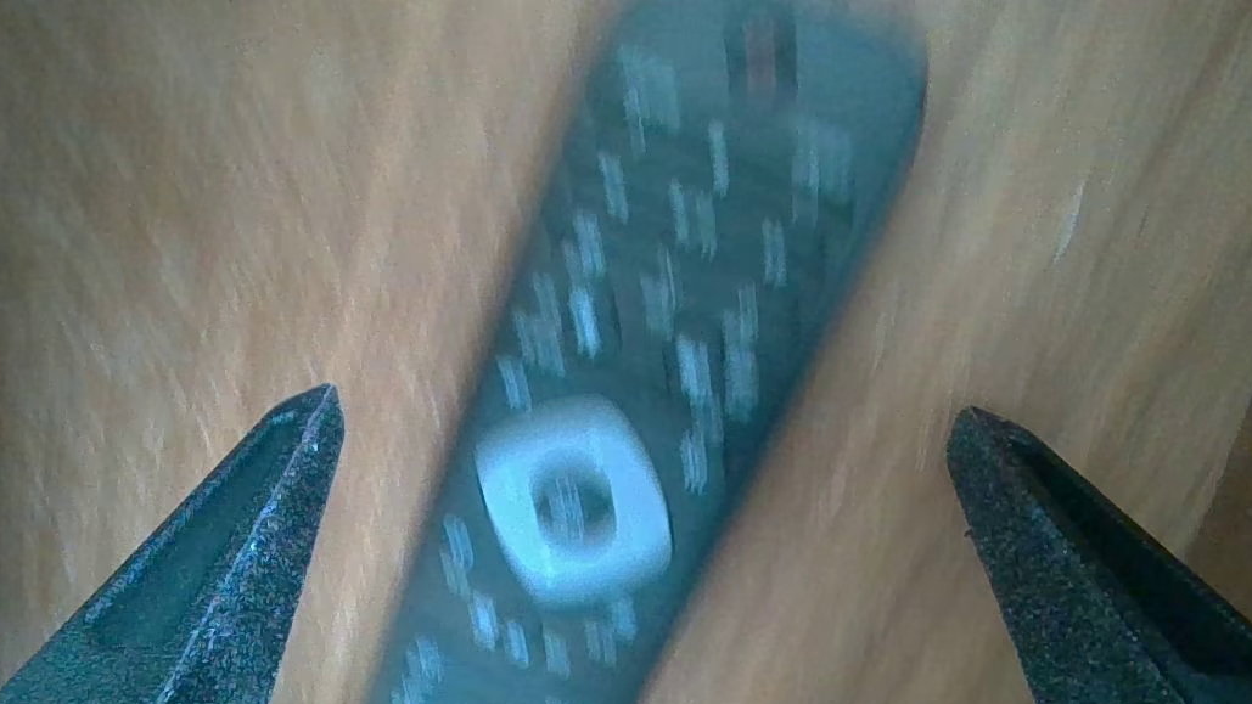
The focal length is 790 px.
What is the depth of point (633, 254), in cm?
12.0
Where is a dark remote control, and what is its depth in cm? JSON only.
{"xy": [596, 488], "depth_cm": 13.3}
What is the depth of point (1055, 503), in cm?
9.5
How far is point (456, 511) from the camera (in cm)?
13.9
